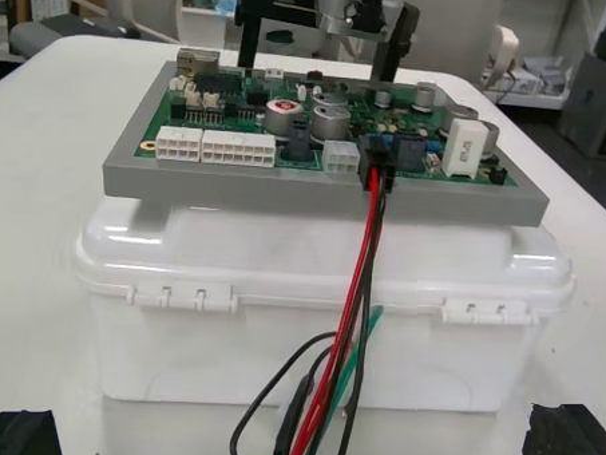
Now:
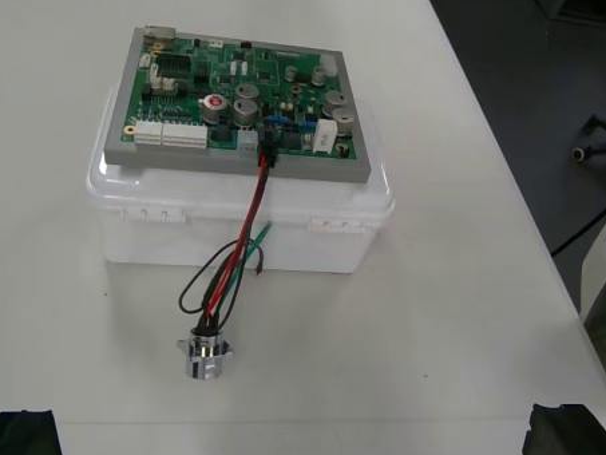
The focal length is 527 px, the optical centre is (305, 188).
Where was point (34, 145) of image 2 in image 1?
[21, 239]
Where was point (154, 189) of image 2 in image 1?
[185, 248]
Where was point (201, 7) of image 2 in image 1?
hidden
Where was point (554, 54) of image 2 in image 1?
[603, 190]
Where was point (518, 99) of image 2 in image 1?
hidden
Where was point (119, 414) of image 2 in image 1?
out of view
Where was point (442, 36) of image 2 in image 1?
[517, 134]
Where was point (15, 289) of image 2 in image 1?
out of view
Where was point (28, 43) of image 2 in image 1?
[39, 137]
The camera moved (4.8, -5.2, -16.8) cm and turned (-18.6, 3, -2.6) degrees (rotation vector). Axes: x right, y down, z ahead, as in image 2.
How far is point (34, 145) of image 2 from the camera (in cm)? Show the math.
Same point in image 1: (21, 239)
Lens distortion: small
With the camera's turn undone = (21, 239) rotated by (18.6, -3, 2.6) degrees = (-22, 50)
Disparity in y = 50 - 145 = -95 px
Pixels from centre = 50 - 188 = -138 px
Depth = (focal length * move down - pixels from centre * move ahead) / disparity = (527 * (-5.2) - (-138) * (-16.8)) / (-95) = (-2740.4 - 2318.4) / (-95) = -5058.8 / (-95) = 53.3 cm
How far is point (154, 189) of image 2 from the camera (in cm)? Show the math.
Same point in image 1: (185, 248)
Lens distortion: small
With the camera's turn undone = (185, 248) rotated by (18.6, -3, 2.6) degrees = (154, 68)
Disparity in y = 68 - 189 = -121 px
Pixels from centre = 68 - 188 = -120 px
Depth = (focal length * move down - pixels from centre * move ahead) / disparity = (527 * (-5.2) - (-120) * (-16.8)) / (-121) = (-2740.4 - 2016) / (-121) = -4756.4 / (-121) = 39.3 cm
